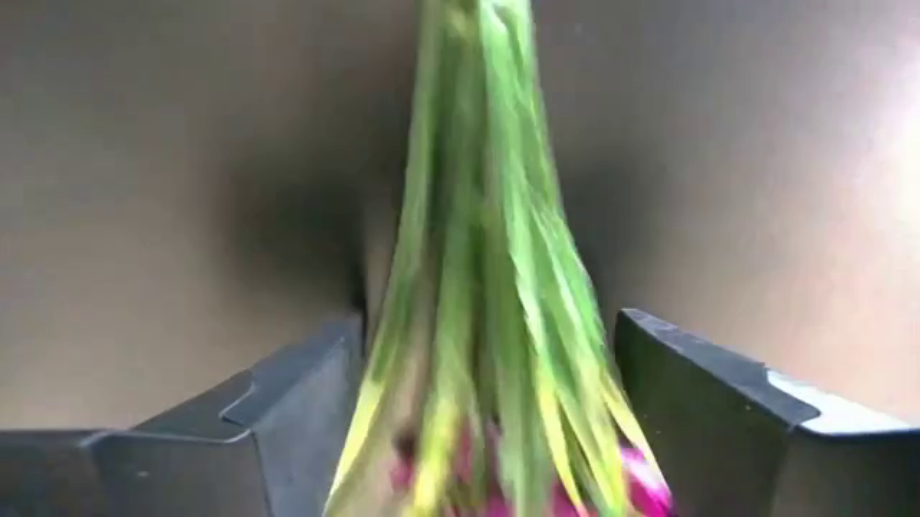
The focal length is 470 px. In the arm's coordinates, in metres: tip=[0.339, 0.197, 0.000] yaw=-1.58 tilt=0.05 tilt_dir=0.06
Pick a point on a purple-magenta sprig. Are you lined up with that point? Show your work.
Purple-magenta sprig: pixel (489, 287)
Going straight down, the gripper lands at: (500, 334)
Offset right in the picture ~ -0.003 m
Offset up in the picture ~ 0.013 m
Picture right, in the arm's axes = (cos(yaw), sin(yaw)) = (cos(-1.58), sin(-1.58)) = (-0.009, -1.000)
Picture up, in the arm's axes = (-sin(yaw), cos(yaw)) = (1.000, -0.009)
Move = offset right * picture right + offset up * picture up = -0.003 * (-0.009, -1.000) + 0.013 * (1.000, -0.009) = (0.013, 0.003) m
Goal = tip + move = (0.339, 0.197) + (0.013, 0.003) = (0.352, 0.200) m
Distance to move = sqrt(0.013**2 + 0.003**2) = 0.013 m
Lined up (within 0.02 m)? 0.013 < 0.02, so yes
